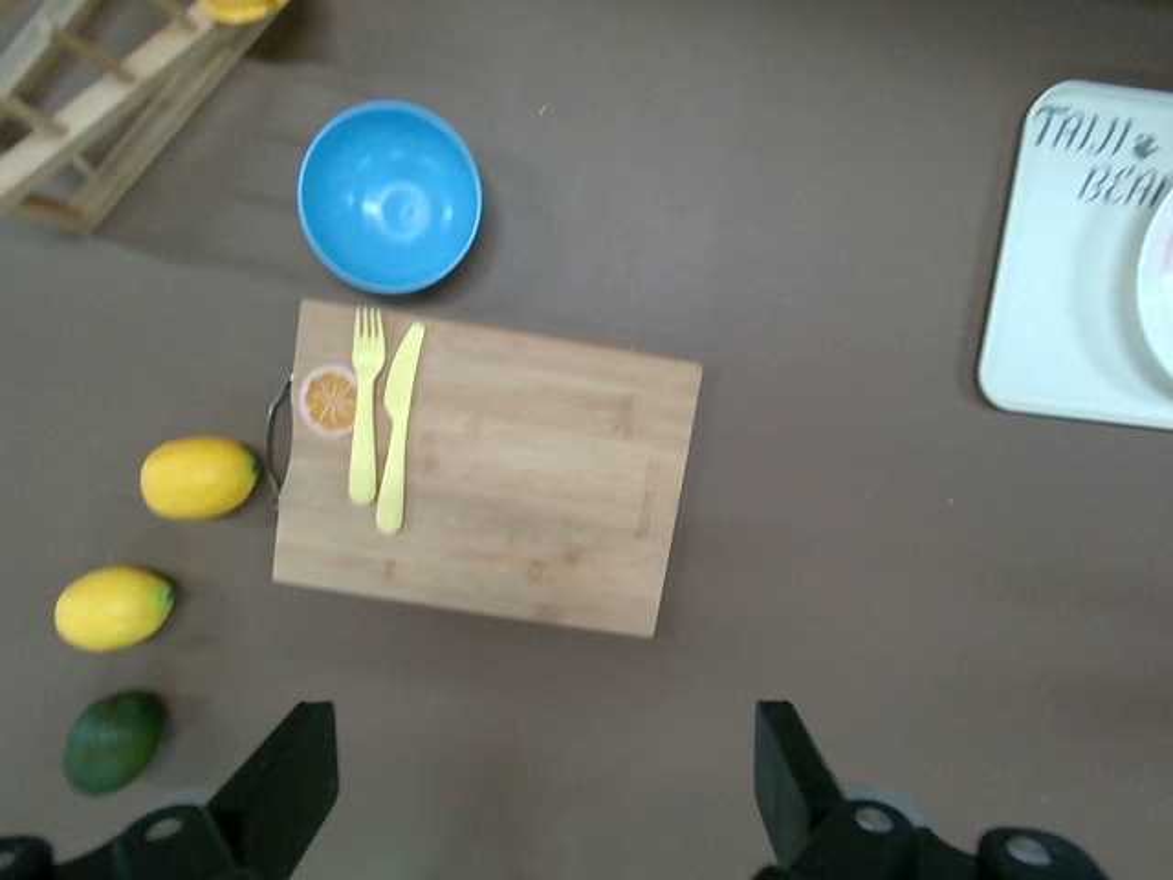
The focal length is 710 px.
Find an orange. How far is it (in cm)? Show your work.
Pixel: (327, 398)
Endpoints: (328, 365), (328, 435)
Apparent span = 435 − 365 = 70 px
Physical span ≈ 5.7 cm
Distance from the camera = focal length × physical span ÷ apparent span = 710 × 5.7 ÷ 70 = 57.8 cm
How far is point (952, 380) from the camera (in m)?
0.603
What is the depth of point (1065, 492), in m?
0.619
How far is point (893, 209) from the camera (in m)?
0.581
